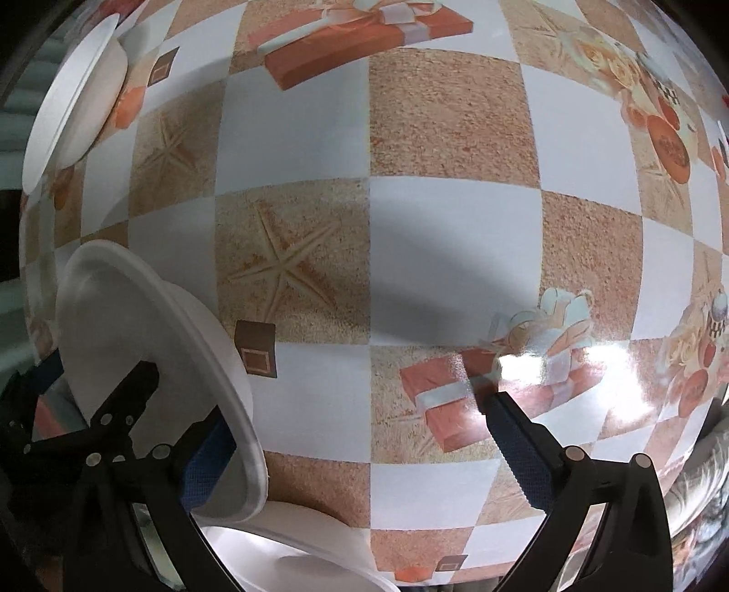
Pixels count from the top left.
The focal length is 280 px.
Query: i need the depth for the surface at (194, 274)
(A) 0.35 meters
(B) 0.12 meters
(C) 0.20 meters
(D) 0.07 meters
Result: B
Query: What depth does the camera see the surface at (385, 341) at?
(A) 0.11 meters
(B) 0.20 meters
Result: A
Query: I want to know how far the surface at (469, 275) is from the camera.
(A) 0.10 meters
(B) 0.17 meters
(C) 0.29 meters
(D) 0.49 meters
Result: A
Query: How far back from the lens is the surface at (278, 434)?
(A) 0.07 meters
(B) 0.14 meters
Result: B
